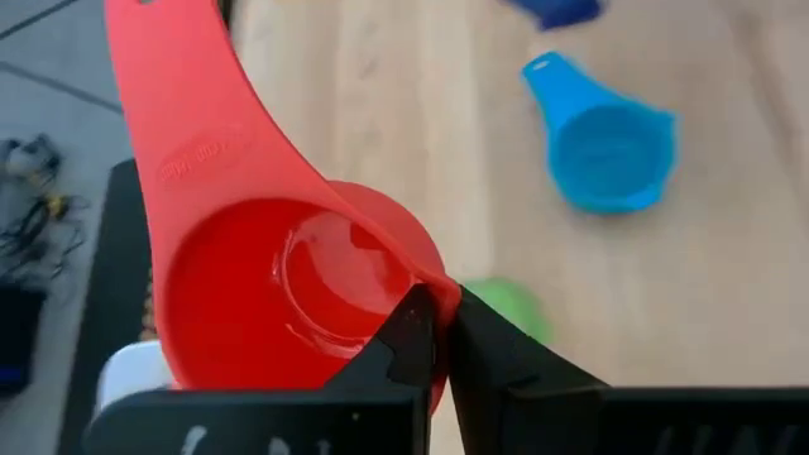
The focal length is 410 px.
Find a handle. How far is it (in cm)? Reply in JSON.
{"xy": [565, 90], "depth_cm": 27.8}
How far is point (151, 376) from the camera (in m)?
0.319
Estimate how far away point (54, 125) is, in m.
2.318
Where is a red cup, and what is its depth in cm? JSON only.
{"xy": [293, 254], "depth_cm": 12.9}
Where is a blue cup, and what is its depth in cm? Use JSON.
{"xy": [611, 134], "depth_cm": 27.9}
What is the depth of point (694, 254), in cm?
25.5
